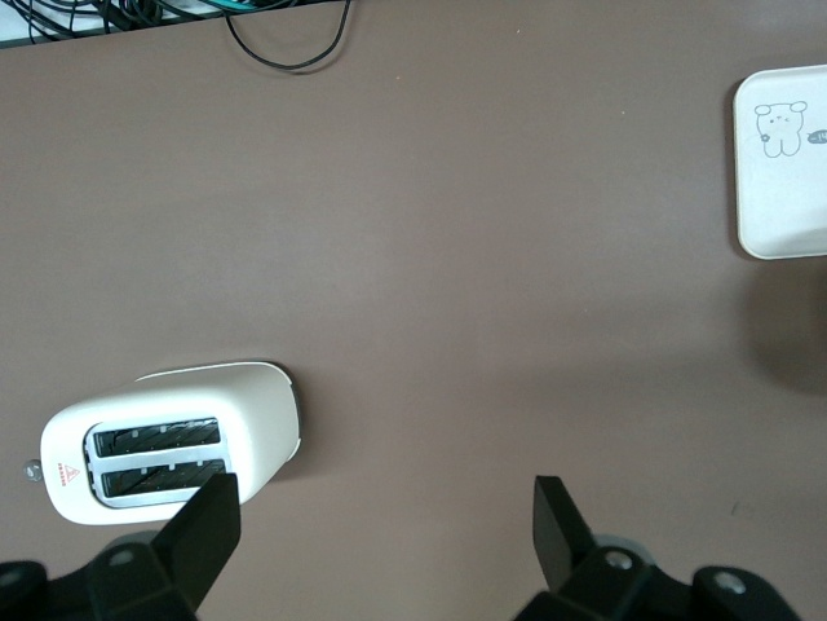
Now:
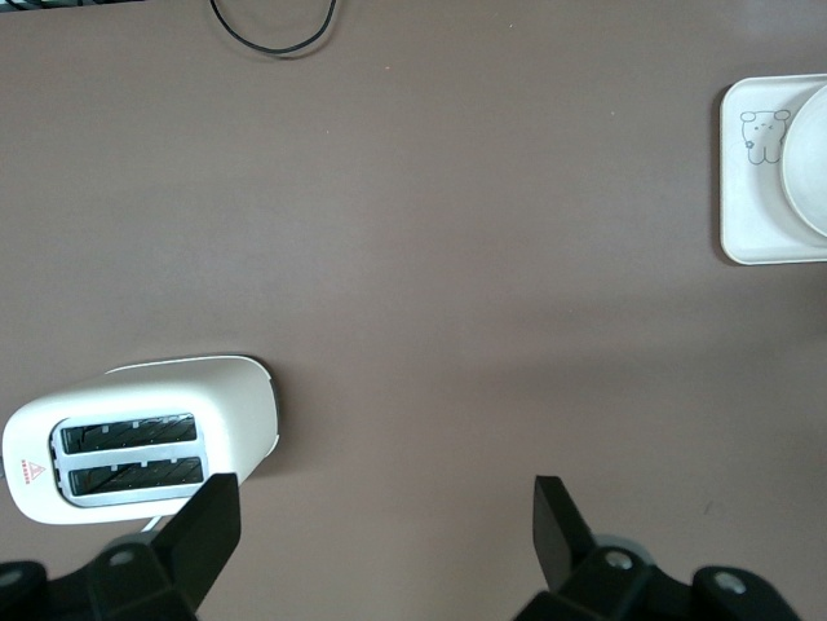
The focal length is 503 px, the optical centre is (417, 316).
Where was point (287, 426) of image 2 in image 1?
[309, 429]
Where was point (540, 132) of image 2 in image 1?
[550, 134]
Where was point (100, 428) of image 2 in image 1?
[130, 433]
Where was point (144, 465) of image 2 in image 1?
[171, 467]
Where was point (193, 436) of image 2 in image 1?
[217, 439]
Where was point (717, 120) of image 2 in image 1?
[731, 115]
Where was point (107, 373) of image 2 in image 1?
[137, 380]
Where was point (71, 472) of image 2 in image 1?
[104, 475]
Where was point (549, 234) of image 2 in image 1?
[562, 235]
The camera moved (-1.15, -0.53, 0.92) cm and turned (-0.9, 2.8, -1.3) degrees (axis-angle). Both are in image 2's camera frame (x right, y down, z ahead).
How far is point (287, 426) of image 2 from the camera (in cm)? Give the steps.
In image 1: (309, 429)
Lens distortion: small
With the camera's turn undone = (309, 429) rotated by (0.9, -2.8, 1.3) degrees = (281, 419)
Disparity in y = 419 − 426 = -7 px, too small to triangulate
Depth by eye ≈ 63.3 cm
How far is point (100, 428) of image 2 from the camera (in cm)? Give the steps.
In image 1: (130, 433)
Lens distortion: small
With the camera's turn undone = (130, 433) rotated by (0.9, -2.8, 1.3) degrees = (95, 421)
Disparity in y = 421 − 428 = -7 px, too small to triangulate
Depth by eye ≈ 53.4 cm
